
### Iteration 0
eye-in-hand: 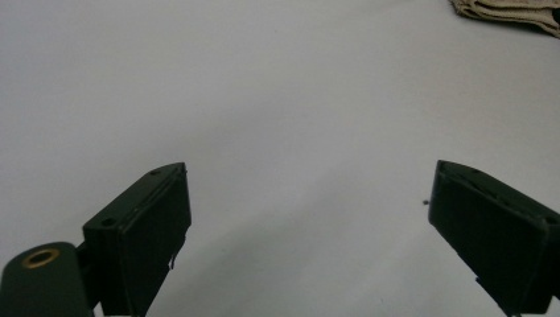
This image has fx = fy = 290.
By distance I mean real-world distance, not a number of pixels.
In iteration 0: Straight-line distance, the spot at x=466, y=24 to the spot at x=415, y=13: forty-nine millimetres.
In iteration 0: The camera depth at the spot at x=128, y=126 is one hundred fifty-nine millimetres.

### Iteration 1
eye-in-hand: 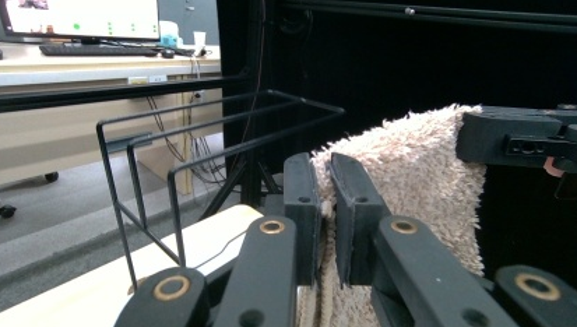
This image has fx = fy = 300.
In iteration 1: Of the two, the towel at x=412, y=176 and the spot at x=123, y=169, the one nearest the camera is the towel at x=412, y=176.
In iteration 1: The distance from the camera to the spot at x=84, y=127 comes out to one thousand two hundred eleven millimetres.
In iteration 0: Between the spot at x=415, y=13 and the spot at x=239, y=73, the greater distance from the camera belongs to the spot at x=415, y=13.
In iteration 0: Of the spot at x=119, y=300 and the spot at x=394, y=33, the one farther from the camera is the spot at x=394, y=33.
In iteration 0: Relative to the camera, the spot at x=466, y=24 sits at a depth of two hundred sixty-nine millimetres.
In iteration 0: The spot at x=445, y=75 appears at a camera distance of two hundred sixteen millimetres.
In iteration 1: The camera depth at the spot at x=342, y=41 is one thousand two hundred twenty-three millimetres.
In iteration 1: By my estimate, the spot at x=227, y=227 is five hundred fifty-nine millimetres from the camera.
